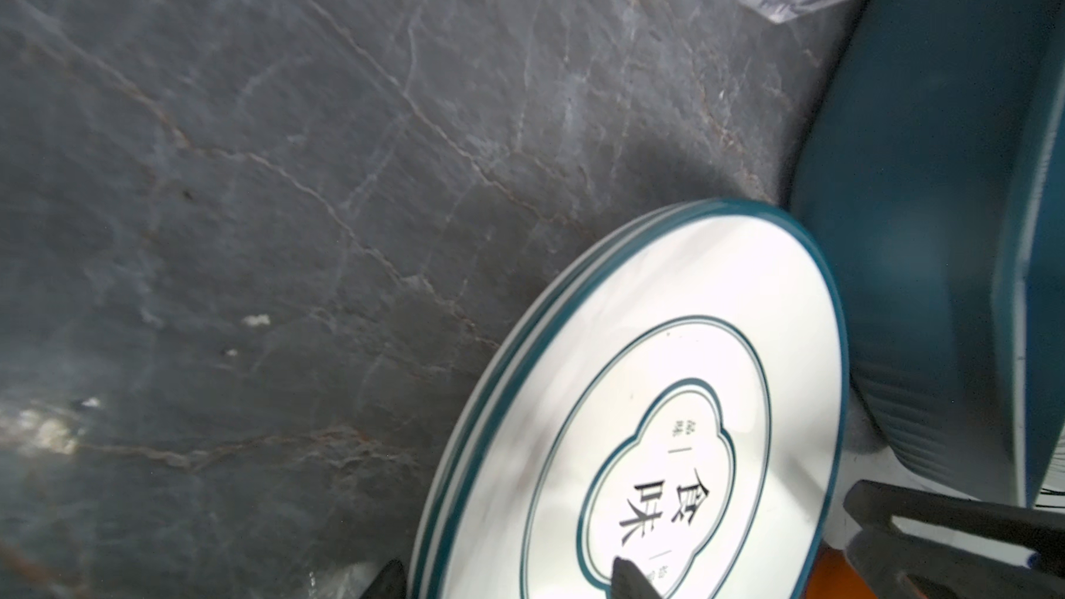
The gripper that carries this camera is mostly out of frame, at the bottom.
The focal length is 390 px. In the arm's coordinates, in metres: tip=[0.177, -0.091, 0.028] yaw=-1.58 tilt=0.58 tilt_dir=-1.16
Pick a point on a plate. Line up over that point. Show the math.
Plate: at (647, 438)
Spot straight below the gripper: (496, 563)
Gap right in the picture: about 0.062 m
Gap up in the picture: about 0.015 m
Picture right, in the arm's axes = (cos(yaw), sin(yaw)) = (cos(-1.58), sin(-1.58)) = (-0.009, -1.000)
Picture up, in the arm's axes = (-sin(yaw), cos(yaw)) = (1.000, -0.009)
Move = gap right * picture right + gap up * picture up = 0.062 * (-0.009, -1.000) + 0.015 * (1.000, -0.009) = (0.014, -0.062) m
New position = tip + move = (0.177, -0.091) + (0.014, -0.062) = (0.191, -0.153) m
Distance to move = sqrt(0.014^2 + (-0.062)^2) = 0.064 m
Lined up to begin with (within 0.02 m)? 0.064 >= 0.02, so no
